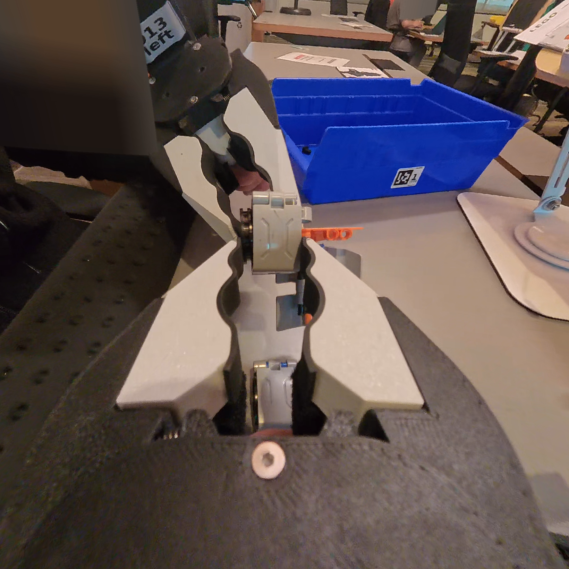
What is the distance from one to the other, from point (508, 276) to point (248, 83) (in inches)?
12.36

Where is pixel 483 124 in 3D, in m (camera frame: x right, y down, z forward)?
(0.239, -0.196, 0.337)

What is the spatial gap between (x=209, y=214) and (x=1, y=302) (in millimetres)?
206

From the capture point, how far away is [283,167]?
168 mm

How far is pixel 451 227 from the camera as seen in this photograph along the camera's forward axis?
36.3 centimetres

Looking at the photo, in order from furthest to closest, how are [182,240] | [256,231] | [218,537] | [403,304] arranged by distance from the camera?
[182,240], [403,304], [256,231], [218,537]

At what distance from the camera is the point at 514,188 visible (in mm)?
449

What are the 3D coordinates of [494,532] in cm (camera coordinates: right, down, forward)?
(3.1, 3.7, 4.6)

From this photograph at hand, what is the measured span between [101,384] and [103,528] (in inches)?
1.20

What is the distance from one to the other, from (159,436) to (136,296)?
0.195m

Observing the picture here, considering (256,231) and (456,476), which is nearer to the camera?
(456,476)

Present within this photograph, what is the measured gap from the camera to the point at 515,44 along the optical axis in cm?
220.7

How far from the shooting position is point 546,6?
6.443ft

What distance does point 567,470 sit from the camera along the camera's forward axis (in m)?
0.193

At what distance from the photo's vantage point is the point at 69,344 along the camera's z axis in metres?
0.192

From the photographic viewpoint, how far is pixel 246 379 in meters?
0.210

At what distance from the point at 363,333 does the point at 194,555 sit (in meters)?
0.059

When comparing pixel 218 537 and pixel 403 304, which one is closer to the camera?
pixel 218 537

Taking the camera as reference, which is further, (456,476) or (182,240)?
(182,240)

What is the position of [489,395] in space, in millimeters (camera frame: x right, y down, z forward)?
(151, 80, 221)

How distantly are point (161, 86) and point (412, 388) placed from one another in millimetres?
233

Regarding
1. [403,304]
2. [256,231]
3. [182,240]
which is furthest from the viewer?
[182,240]

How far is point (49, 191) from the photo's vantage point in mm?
526
